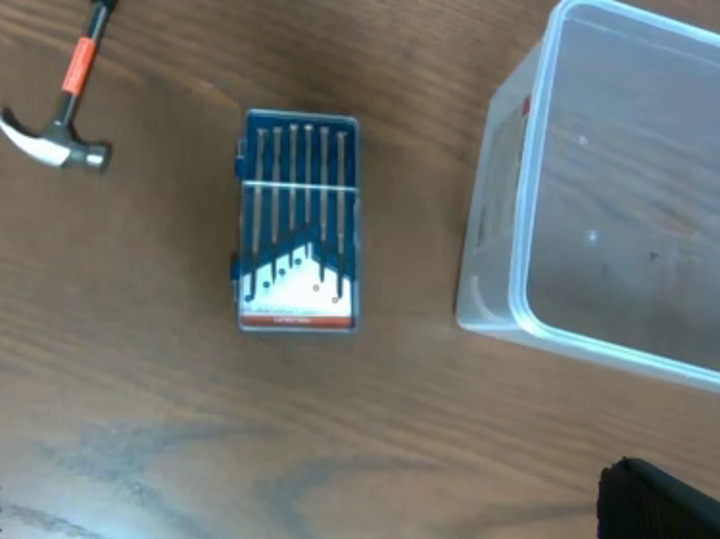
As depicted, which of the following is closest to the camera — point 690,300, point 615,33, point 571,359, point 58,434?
point 58,434

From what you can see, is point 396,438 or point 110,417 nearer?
point 110,417

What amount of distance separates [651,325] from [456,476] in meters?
0.166

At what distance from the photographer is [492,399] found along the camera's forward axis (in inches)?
15.24

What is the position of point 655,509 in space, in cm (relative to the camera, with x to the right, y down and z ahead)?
(3.8, 3.1, 8.5)

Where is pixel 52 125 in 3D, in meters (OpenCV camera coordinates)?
(-0.175, -0.082, 0.338)

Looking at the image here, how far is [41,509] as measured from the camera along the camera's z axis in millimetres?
310

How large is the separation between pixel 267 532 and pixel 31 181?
0.237m

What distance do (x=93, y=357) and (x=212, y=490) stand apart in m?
0.098

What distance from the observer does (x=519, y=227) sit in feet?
0.990

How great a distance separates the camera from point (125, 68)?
36.3 cm

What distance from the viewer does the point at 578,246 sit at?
419 mm

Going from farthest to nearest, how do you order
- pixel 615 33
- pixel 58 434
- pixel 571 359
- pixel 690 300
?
1. pixel 690 300
2. pixel 571 359
3. pixel 615 33
4. pixel 58 434

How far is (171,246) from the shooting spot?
1.154 ft

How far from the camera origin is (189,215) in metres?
0.357

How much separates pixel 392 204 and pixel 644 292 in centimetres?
17.7

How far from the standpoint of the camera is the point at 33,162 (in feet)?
1.111

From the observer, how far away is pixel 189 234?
35.5cm

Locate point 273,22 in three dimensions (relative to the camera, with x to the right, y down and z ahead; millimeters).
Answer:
(-56, -158, 394)

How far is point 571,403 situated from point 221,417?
8.48 inches

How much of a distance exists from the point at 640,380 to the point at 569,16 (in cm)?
22.9

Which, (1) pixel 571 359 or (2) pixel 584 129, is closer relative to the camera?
(1) pixel 571 359
